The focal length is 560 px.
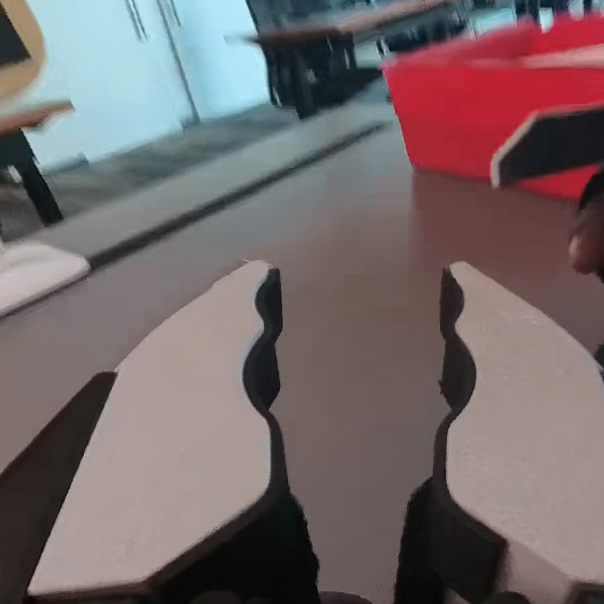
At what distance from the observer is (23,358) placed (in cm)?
39.9

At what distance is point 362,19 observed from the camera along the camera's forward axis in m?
2.297

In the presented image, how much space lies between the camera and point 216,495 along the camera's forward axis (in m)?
0.073

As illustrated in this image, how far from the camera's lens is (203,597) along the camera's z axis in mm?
61

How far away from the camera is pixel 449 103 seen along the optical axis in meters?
0.467

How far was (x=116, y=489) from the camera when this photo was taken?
0.076 metres

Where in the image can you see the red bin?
(526, 106)
